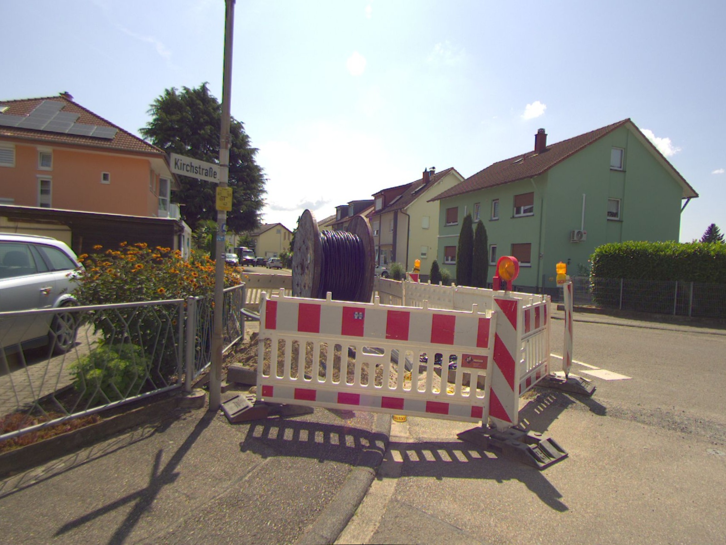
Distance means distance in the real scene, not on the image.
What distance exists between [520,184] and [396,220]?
18415 mm

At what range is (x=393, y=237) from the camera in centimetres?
4343

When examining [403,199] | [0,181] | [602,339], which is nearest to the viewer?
[602,339]

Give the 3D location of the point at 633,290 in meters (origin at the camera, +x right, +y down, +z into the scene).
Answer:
(9.35, 0.60, 15.30)

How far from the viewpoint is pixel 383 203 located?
4768 centimetres

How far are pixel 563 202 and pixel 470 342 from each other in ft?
74.8

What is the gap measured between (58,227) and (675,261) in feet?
66.0

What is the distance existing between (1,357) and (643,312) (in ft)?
54.6

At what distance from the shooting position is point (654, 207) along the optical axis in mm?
26253

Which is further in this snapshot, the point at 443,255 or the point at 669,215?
the point at 443,255

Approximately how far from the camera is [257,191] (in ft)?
158

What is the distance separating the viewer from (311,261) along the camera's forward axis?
352 inches

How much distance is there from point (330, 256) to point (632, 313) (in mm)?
11394

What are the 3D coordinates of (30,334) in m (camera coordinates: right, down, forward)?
(-3.94, 0.71, 5.36)

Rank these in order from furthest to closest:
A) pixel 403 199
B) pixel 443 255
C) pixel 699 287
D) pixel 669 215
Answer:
pixel 403 199 → pixel 443 255 → pixel 669 215 → pixel 699 287

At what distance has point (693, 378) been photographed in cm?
605

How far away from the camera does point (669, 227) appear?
26.7 metres

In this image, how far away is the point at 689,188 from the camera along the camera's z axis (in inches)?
1049

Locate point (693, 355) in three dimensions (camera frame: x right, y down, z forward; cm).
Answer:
(550, 133, 733)

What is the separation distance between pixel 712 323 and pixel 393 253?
1234 inches

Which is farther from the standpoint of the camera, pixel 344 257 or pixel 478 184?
pixel 478 184

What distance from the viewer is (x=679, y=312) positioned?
14.2 m

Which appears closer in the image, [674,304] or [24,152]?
[674,304]
